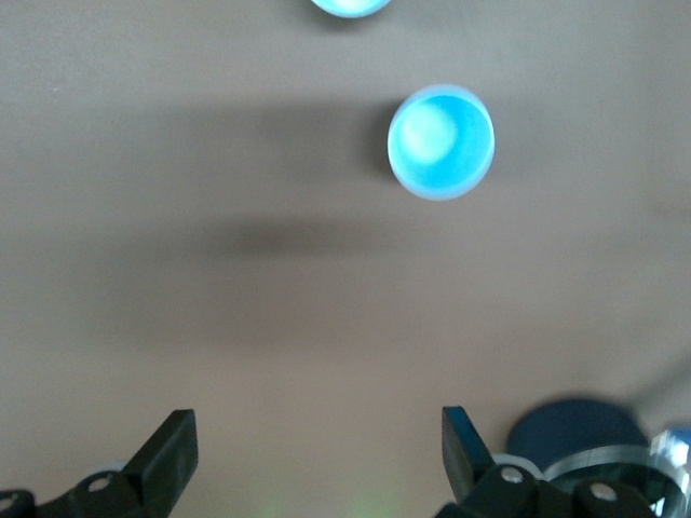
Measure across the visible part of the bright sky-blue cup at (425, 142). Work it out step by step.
Physical span: about 8.4 cm
Endpoints: (388, 142), (493, 142)
Span in the image = 493 - 388 = 105 px
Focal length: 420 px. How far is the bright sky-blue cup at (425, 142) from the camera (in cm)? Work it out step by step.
Distance from the camera = focal length * physical span / span in the image = 420 * 8.4 / 105 = 33.6 cm
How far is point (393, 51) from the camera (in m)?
0.356
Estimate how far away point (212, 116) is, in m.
0.387
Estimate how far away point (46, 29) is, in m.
0.367
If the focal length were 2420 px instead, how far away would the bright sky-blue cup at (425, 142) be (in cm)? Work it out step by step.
Distance from the camera = focal length * physical span / span in the image = 2420 * 8.4 / 105 = 193.6 cm
